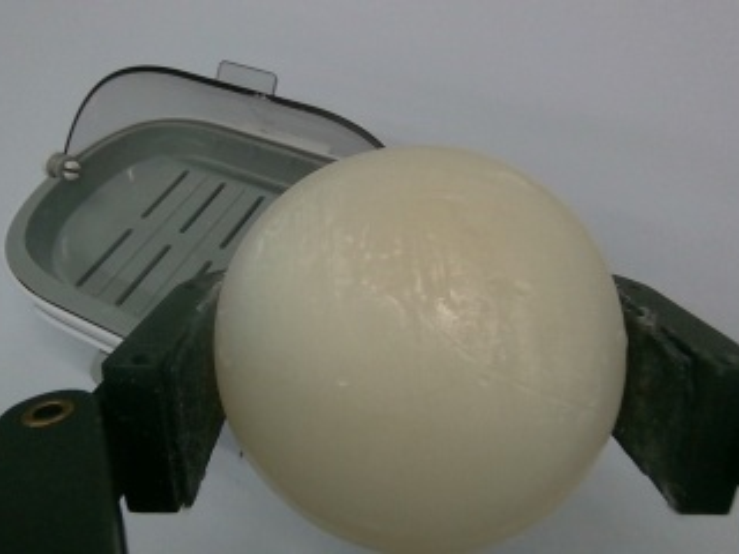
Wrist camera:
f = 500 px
### Check whether the distance from the camera to pixel (698, 384) is below 1.5 in.
(A) No
(B) Yes
(A)

### pixel (620, 199) further from lens than pixel (107, 407)
(A) No
(B) Yes
(B)

### Can you tell if pixel (504, 40) is more than 4 in away from the camera?
(A) Yes
(B) No
(A)

### Identify the one closer to the camera: pixel (601, 118) or pixel (125, 382).
(A) pixel (601, 118)
(B) pixel (125, 382)
(B)

### How long would a straight line from pixel (107, 407) to pixel (125, 382) be, in inches?
0.2 in

